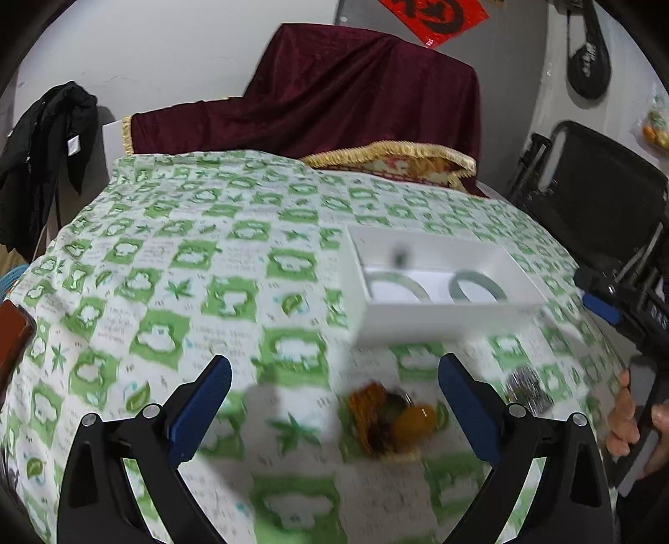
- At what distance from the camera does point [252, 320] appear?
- 17.4 centimetres
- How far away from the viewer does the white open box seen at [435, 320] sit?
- 16.6 centimetres
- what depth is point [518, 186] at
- 68.1 centimetres
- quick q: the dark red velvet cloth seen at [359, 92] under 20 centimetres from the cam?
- nope
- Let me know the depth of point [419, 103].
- 37.5 centimetres
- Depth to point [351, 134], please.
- 42.2 centimetres
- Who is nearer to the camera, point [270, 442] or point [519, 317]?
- point [270, 442]
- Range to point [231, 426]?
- 11.7 centimetres
